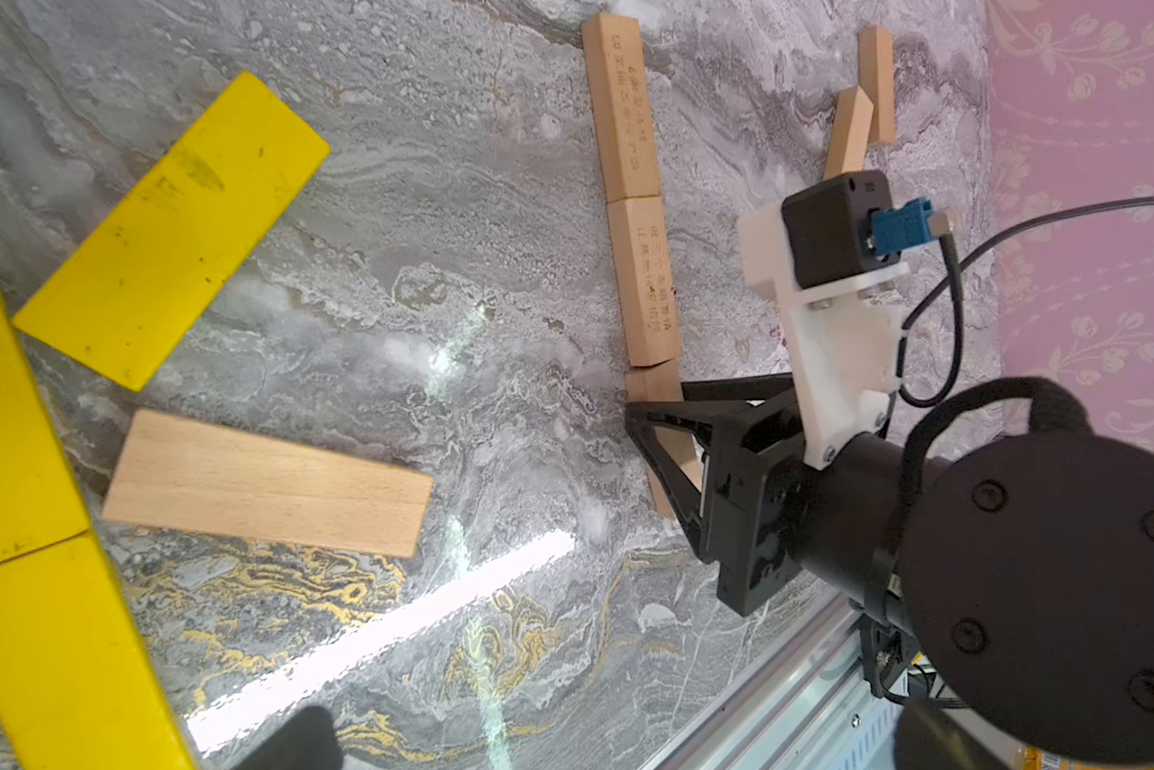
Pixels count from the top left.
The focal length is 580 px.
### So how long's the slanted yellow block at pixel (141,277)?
roughly 89 mm

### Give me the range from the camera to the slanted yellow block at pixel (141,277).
roughly 157 mm

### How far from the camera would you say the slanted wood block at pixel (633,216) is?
roughly 272 mm

